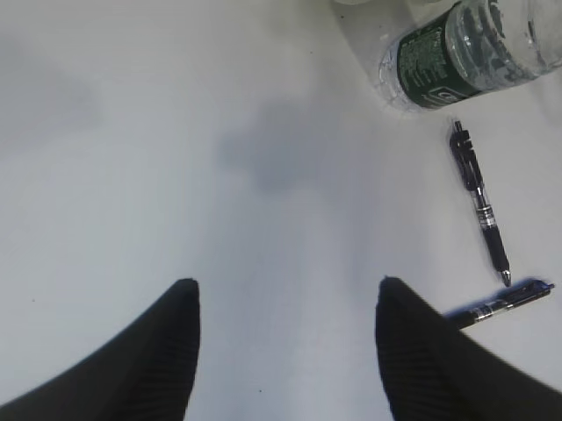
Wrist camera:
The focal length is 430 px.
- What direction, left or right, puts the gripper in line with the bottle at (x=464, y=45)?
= right
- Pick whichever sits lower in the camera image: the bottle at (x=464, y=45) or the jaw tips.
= the jaw tips
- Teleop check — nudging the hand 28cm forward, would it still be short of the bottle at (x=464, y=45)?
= nope
